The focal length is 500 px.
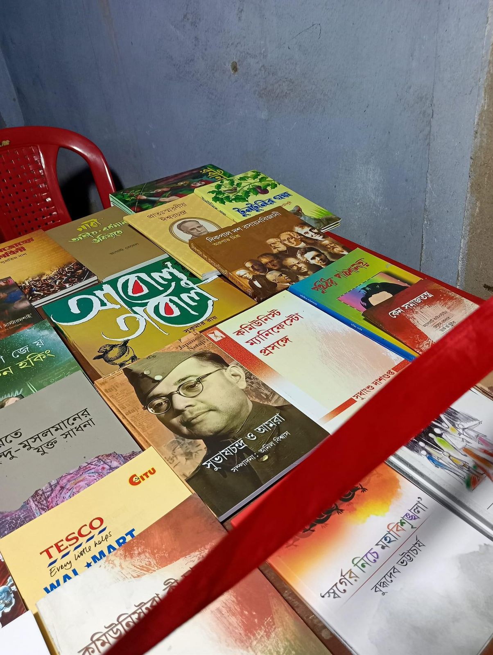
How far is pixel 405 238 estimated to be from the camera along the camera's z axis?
4.02 feet

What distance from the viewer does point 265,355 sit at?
2.79ft

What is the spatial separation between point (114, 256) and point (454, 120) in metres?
0.76

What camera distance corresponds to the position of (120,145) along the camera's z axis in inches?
89.0

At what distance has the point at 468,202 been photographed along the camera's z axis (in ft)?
3.46

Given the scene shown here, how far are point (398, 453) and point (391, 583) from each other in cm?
18

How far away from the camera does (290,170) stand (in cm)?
144

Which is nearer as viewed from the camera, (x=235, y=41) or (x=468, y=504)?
(x=468, y=504)

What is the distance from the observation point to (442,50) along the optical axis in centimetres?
96

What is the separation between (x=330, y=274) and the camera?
1.02 metres

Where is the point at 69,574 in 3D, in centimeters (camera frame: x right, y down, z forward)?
(-20, 29, 58)

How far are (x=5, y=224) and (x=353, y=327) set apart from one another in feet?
4.36

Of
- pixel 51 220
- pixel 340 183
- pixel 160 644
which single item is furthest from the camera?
pixel 51 220

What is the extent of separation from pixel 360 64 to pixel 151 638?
45.7 inches

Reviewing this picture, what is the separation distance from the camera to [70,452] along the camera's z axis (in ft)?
2.39

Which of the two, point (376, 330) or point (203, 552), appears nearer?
point (203, 552)

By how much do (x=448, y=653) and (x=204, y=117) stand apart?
5.25ft

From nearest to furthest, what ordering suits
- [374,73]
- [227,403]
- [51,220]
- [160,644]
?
[160,644], [227,403], [374,73], [51,220]

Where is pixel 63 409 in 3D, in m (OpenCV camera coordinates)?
(-0.29, 0.13, 0.80)

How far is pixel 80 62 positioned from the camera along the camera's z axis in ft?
7.33

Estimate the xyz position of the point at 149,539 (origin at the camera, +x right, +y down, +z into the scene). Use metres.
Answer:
(-0.12, 0.26, 0.61)

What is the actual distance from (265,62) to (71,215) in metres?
1.94

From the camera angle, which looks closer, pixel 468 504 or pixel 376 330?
pixel 468 504
